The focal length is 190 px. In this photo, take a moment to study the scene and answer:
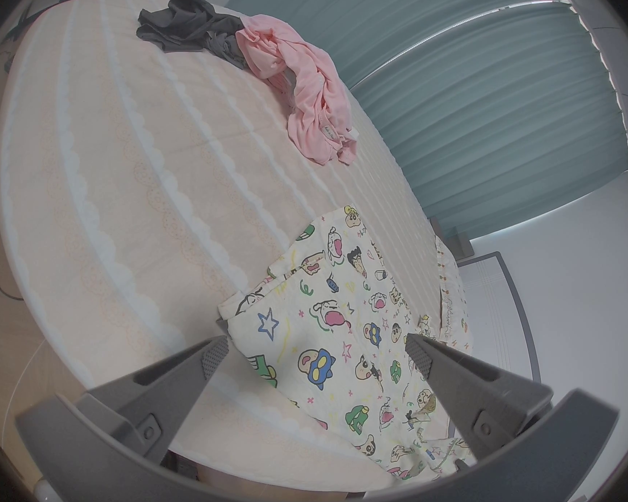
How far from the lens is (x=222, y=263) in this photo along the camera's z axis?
0.163m

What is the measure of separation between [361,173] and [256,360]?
0.520m

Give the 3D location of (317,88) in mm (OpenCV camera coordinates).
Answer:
(5, -290, 267)

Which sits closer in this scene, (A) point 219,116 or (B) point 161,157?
(B) point 161,157

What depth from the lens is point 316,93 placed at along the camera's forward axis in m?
0.272

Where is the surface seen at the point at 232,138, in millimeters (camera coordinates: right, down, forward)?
(-109, -149, 215)

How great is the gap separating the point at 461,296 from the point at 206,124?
1.288 metres

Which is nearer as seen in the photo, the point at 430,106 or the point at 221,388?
the point at 221,388

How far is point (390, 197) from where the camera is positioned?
2.133 feet

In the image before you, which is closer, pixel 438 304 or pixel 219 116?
pixel 219 116

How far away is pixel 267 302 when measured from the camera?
15.9 centimetres

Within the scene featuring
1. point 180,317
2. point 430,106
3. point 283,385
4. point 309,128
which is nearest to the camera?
point 180,317

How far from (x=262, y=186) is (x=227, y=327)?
170mm

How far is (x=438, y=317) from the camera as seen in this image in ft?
2.256

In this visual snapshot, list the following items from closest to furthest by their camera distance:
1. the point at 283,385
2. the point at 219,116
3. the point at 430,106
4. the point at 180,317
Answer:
the point at 180,317, the point at 283,385, the point at 219,116, the point at 430,106

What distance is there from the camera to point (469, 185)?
1.195 m

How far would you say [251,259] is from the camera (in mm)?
188

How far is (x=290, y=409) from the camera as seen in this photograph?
0.155 meters

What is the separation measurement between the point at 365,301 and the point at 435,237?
109.3 cm

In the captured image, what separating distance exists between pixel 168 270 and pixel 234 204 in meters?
0.098

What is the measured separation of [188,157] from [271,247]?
0.135 meters

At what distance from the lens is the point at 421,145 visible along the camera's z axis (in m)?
1.192

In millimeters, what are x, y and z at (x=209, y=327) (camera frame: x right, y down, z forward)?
(-86, 63, 137)
